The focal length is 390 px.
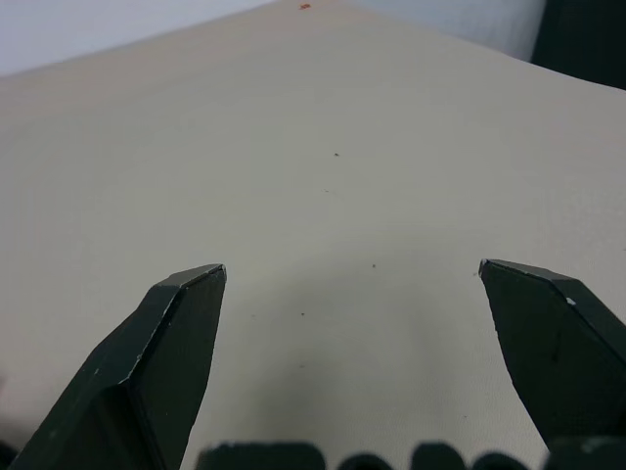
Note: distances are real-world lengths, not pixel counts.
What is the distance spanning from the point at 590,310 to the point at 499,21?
101.7cm

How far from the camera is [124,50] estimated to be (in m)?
0.526

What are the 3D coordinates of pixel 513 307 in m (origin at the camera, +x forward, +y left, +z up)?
(0.088, -0.047, -0.017)

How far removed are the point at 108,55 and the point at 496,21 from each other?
2.676ft

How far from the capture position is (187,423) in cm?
7.5

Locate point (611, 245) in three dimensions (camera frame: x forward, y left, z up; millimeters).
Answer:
(193, -154, -5)

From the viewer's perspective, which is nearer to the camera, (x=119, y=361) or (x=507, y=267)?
(x=119, y=361)

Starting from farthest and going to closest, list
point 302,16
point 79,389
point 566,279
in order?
1. point 302,16
2. point 566,279
3. point 79,389

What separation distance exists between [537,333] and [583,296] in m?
0.012

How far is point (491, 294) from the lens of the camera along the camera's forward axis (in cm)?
9.8

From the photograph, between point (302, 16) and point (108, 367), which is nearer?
point (108, 367)

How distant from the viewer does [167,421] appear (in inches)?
2.63

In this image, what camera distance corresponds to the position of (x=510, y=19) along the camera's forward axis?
876 mm

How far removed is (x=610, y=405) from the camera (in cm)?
6.6

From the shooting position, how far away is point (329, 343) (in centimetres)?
15.8

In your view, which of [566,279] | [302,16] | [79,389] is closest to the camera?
[79,389]

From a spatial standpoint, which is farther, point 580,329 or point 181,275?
point 181,275

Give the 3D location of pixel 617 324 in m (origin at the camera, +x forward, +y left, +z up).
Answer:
(0.066, -0.053, -0.015)

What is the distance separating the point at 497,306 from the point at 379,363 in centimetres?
6.3

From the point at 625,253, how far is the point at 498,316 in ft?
0.473

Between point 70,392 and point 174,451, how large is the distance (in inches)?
0.90

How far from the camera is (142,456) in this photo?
0.064 metres

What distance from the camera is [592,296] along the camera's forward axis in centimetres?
7.3
